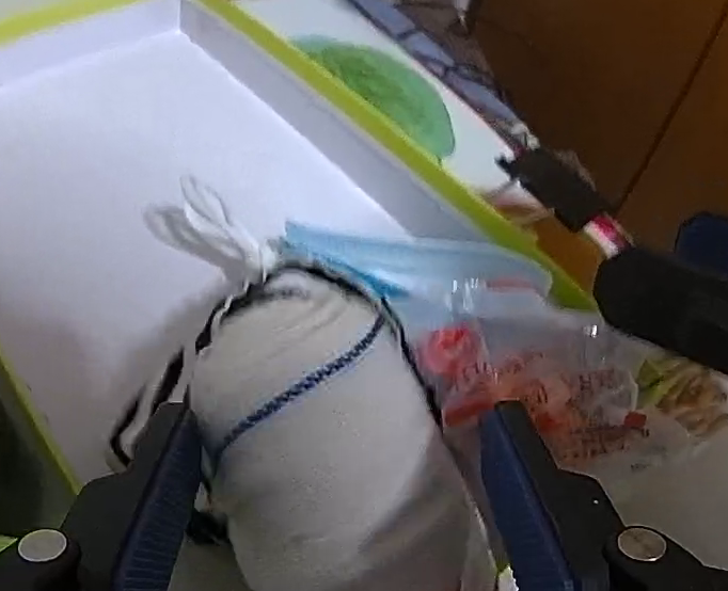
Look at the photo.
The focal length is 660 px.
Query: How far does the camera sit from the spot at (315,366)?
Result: About 0.107m.
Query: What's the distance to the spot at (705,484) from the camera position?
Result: About 0.204m.
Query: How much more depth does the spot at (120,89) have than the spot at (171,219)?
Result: About 0.040m.
